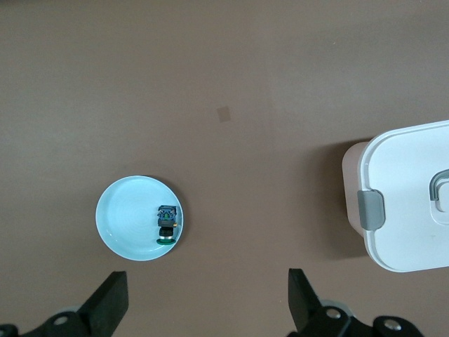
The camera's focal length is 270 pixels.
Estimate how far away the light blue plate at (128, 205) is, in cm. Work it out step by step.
True span ≈ 18.3 cm
Edges: (139, 175), (139, 260)
Span in the image = 260 − 175 = 85 px
Distance from the camera = focal length × true span / span in the image = 270 × 18.3 / 85 = 58.1 cm
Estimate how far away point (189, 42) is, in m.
0.542
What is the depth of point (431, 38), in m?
0.540
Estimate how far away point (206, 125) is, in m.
0.562
